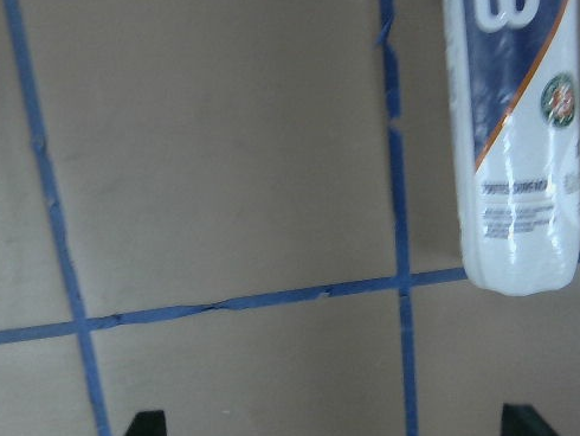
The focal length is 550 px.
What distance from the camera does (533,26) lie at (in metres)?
0.303

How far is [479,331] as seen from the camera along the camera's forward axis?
0.422 metres

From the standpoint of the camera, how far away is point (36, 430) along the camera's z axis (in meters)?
0.416

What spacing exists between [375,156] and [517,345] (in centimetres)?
19.0

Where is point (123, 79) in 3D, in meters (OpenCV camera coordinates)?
(-0.109, -0.090, 0.359)

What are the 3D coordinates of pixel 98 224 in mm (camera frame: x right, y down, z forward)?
(-133, 5, 381)

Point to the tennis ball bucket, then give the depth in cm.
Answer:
(514,115), 31.7 cm

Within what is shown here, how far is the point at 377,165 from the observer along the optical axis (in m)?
0.385

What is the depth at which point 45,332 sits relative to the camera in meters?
0.398

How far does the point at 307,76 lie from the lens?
0.366 m

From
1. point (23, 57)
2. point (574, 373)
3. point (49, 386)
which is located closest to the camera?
point (23, 57)

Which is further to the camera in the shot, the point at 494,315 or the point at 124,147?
the point at 494,315

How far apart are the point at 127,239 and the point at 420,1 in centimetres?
25.6

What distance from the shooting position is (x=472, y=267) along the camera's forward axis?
1.189 feet

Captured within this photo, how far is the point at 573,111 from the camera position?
1.043ft

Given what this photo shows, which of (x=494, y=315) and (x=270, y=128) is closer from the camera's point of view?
(x=270, y=128)

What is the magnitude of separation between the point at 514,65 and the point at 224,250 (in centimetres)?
22.2
